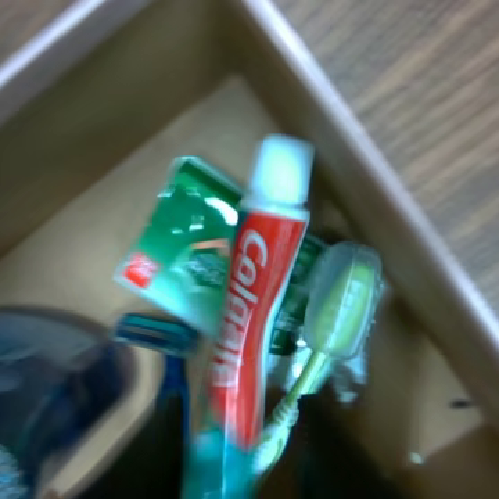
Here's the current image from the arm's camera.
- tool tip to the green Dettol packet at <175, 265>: 8.4 centimetres
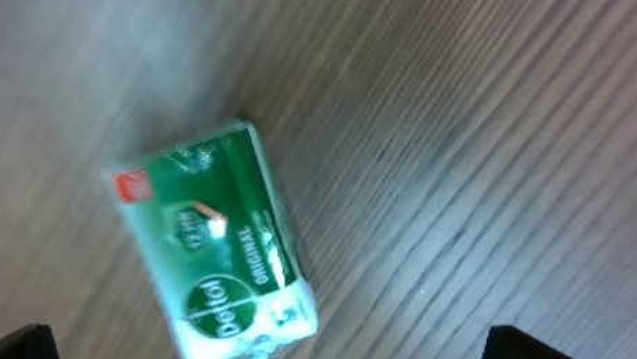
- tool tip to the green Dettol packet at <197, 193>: 8.0 centimetres
